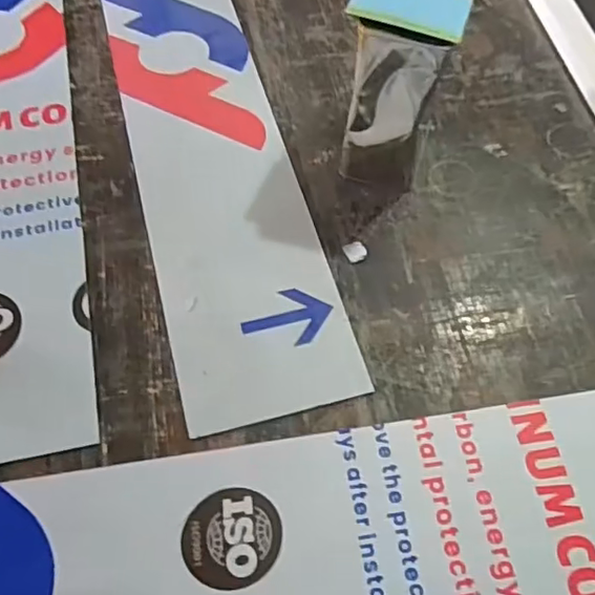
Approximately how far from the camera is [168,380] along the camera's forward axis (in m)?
0.69

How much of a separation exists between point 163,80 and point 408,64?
0.43 m

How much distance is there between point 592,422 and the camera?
2.199 ft

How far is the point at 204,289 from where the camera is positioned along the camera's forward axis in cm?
75.5

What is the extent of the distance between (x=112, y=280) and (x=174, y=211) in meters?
0.13

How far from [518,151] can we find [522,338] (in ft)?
1.02

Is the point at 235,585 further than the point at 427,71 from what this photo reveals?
No

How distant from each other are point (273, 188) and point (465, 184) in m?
0.27

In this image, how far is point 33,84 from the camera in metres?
0.93

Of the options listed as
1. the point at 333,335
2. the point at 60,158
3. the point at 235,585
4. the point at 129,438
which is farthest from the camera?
the point at 60,158

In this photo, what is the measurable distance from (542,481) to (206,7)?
892 millimetres

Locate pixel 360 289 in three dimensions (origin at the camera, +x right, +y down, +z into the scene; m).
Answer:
(0.079, -0.010, 0.762)

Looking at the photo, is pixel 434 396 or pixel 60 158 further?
pixel 60 158

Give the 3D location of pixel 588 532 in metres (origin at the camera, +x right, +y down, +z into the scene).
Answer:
(0.297, 0.240, 0.610)

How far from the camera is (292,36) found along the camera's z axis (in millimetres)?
1016

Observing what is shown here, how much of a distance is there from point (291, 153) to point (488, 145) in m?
0.29

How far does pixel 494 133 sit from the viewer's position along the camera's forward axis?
0.91 m

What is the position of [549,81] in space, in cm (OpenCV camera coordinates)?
(39.5, -33.8, 96.6)

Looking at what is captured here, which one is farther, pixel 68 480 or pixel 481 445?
pixel 68 480

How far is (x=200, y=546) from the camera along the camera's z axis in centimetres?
60.2

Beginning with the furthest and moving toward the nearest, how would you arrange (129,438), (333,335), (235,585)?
(333,335) → (129,438) → (235,585)

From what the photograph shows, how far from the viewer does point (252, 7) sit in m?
1.05

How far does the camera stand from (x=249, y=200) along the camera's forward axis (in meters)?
0.82
